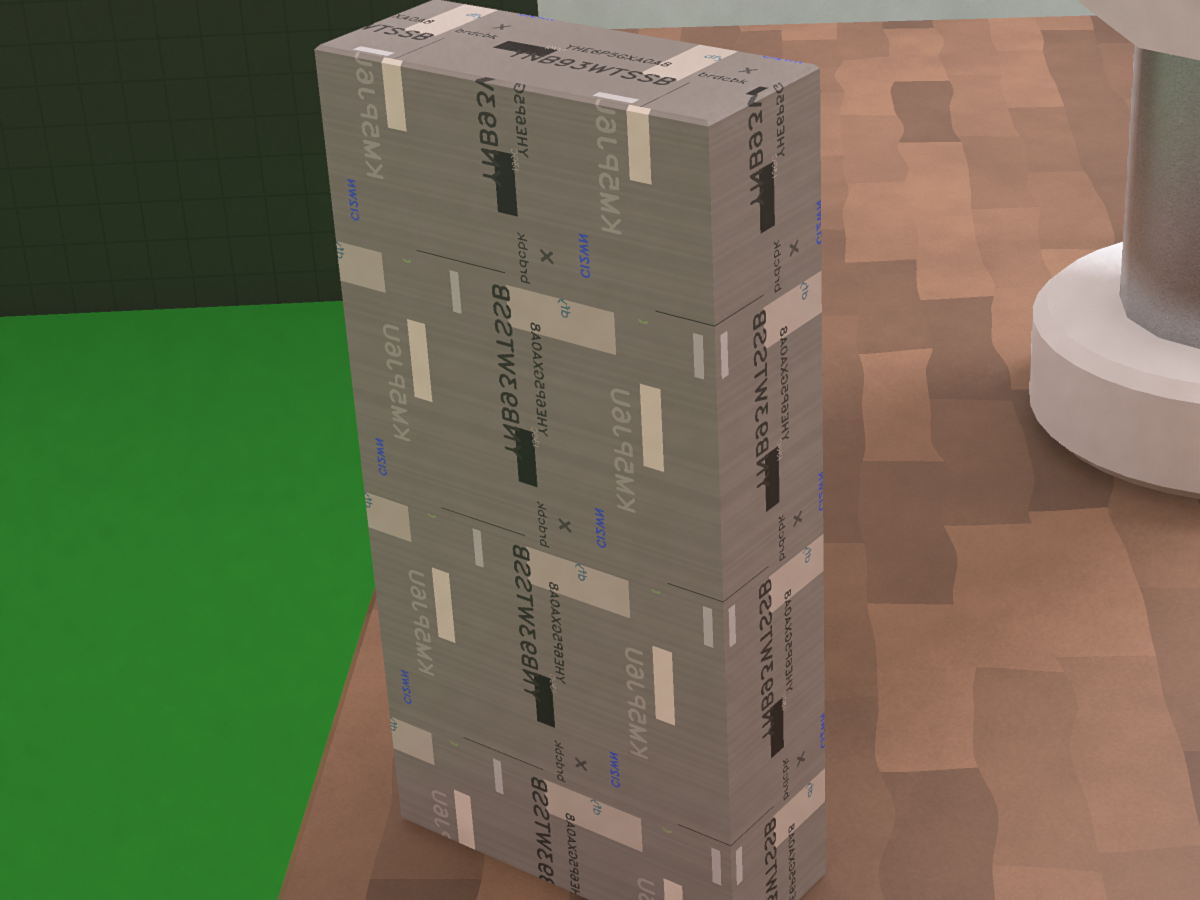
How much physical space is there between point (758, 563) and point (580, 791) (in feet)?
0.237

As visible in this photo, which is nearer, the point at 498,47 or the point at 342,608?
the point at 498,47

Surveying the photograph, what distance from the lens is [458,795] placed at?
49.5 centimetres

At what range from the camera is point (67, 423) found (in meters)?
2.871

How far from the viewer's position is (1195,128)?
602mm

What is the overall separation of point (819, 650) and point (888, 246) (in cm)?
35.9

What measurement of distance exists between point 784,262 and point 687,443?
37mm

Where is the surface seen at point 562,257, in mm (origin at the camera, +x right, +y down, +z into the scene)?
(-7, -35, 412)

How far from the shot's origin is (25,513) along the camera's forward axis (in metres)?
2.663

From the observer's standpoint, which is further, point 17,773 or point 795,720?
point 17,773

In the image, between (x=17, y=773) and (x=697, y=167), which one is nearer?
(x=697, y=167)

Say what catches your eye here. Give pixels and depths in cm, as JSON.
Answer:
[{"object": "box", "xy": [591, 442], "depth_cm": 42.6}]

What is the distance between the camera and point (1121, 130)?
0.886 m

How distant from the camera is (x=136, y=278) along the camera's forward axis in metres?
3.158

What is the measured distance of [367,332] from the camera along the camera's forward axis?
45.2cm

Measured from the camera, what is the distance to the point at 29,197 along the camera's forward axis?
310.3cm

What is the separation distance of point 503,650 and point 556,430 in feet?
0.192

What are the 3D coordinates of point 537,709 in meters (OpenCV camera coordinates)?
(-0.013, 0.054, 0.467)
